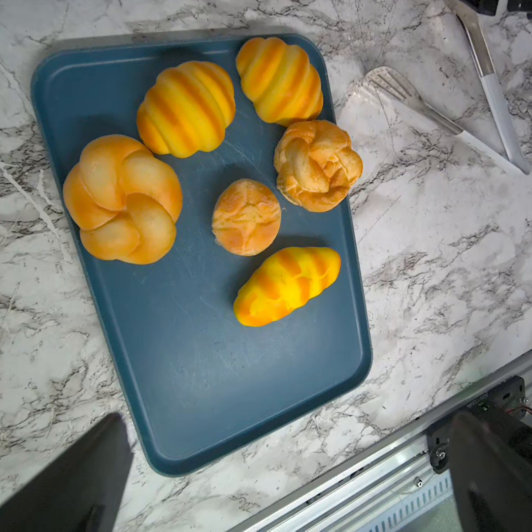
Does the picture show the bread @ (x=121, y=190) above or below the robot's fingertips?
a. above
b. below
a.
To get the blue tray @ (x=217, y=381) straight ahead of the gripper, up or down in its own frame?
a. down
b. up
a.
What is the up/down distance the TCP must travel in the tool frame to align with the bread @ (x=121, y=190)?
0.6 cm up
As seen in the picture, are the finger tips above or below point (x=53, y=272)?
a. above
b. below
b.
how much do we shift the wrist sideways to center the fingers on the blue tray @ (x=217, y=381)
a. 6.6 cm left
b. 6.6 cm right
a.
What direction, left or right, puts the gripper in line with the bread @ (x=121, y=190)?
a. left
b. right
a.
